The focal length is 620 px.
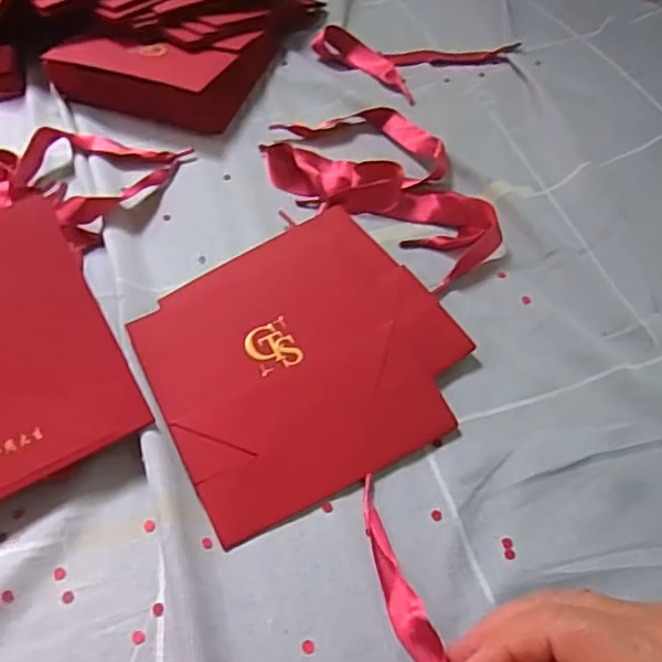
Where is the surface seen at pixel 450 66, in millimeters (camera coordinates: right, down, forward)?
(110, -244, 575)

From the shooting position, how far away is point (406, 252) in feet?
1.396

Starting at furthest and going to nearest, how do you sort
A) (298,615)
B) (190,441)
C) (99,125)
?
1. (99,125)
2. (190,441)
3. (298,615)

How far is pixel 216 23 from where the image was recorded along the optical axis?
1.749ft

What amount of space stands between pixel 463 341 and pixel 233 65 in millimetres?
307

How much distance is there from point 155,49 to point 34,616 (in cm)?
43.3

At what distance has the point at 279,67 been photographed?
568 millimetres

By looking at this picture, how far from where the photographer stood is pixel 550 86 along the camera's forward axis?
552mm

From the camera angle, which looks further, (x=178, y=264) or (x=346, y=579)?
(x=178, y=264)

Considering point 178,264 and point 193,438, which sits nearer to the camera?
point 193,438

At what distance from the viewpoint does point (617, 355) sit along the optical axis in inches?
15.09

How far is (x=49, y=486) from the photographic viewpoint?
316 millimetres

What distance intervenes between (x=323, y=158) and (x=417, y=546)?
30.0cm

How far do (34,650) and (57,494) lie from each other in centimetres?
7.0

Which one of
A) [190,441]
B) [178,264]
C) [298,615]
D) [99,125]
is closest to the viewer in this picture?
[298,615]

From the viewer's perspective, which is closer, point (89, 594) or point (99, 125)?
point (89, 594)

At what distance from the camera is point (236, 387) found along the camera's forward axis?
1.114ft

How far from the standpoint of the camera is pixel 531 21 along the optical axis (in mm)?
618

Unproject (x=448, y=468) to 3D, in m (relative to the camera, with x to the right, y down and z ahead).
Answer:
(0.062, 0.073, 0.332)

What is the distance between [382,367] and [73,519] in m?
0.175

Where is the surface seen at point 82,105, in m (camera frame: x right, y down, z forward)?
(-0.208, -0.188, 0.521)

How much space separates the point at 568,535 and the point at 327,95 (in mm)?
391

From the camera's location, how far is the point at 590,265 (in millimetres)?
426
